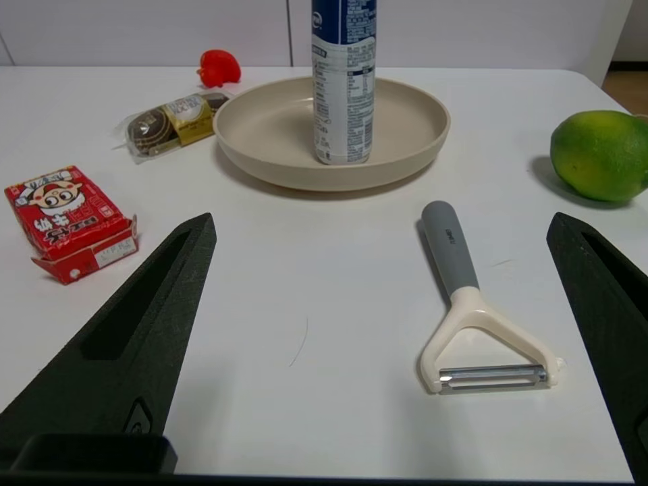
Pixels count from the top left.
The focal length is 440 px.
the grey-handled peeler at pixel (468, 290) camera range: 23.8 cm.
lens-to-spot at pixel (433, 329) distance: 24.1 cm.
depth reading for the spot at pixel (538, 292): 26.1 cm.
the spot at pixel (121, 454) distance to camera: 6.2 cm.
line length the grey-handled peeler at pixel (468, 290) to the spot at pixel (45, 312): 24.3 cm.
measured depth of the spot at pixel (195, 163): 40.0 cm.
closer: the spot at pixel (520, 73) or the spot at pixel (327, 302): The spot at pixel (327, 302).
